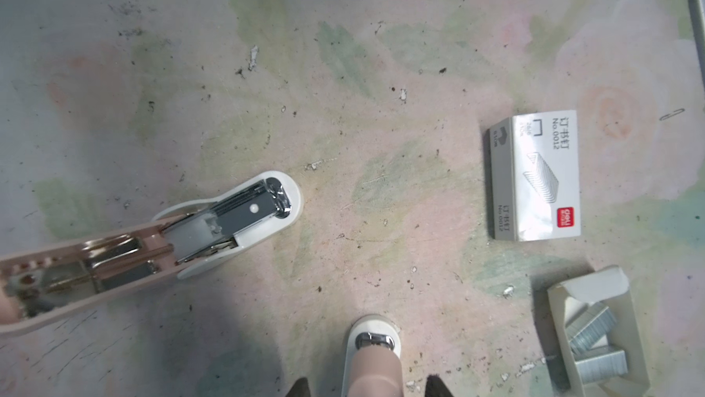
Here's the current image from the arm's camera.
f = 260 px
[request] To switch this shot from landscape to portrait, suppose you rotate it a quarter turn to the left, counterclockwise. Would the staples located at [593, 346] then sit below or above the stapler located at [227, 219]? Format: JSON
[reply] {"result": "above"}
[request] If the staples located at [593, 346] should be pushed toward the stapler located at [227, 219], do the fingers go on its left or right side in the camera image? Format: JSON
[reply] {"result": "right"}
